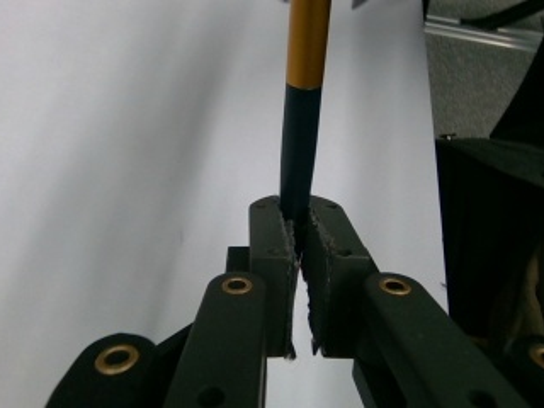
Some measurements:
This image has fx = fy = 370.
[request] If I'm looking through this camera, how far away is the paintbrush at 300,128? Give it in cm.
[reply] I'd estimate 8.5 cm.
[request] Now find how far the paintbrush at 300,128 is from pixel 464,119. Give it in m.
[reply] Somewhere around 1.170 m.
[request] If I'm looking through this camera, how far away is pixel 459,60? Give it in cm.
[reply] I'd say 120.0 cm.
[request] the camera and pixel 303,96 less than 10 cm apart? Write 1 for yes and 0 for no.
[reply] 1
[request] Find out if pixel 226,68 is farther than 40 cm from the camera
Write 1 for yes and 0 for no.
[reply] 0
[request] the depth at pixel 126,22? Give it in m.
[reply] Roughly 0.254 m from the viewpoint.
